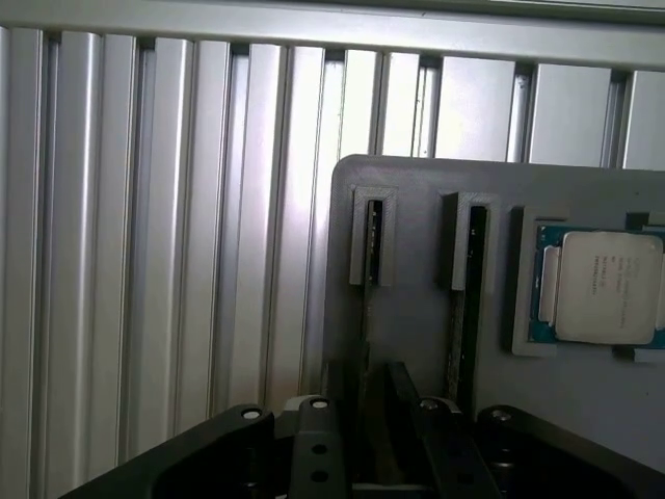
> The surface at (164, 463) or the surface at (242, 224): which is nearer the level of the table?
the surface at (242, 224)
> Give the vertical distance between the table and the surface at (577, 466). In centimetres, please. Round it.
10 centimetres
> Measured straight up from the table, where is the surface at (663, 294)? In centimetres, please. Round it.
2 centimetres
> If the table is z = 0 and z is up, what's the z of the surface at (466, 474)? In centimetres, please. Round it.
10 centimetres
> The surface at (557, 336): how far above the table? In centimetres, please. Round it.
2 centimetres
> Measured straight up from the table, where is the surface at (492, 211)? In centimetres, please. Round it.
3 centimetres
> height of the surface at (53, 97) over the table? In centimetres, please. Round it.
0 centimetres
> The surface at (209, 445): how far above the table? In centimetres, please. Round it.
9 centimetres
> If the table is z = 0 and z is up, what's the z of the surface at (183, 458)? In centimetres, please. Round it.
10 centimetres
